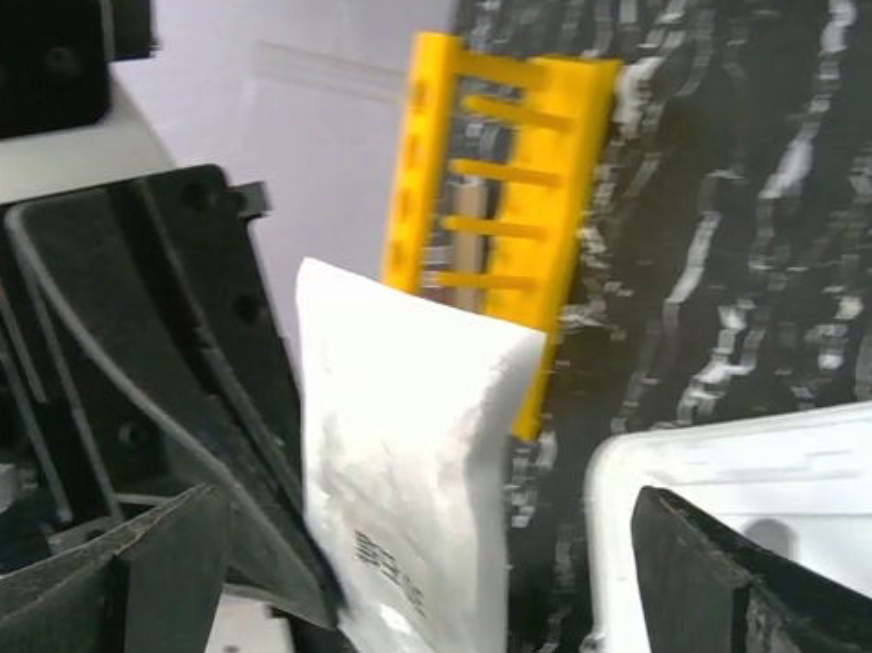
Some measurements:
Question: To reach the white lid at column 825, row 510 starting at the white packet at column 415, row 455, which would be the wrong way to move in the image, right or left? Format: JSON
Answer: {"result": "left"}

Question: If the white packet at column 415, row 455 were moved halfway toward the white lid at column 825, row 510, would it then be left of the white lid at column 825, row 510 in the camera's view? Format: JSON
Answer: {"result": "yes"}

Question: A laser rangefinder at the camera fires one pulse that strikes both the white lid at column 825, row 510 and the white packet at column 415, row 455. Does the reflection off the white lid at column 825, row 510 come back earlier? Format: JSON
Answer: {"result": "no"}

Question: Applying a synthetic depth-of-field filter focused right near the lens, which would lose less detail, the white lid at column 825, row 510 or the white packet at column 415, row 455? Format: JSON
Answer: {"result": "the white packet"}

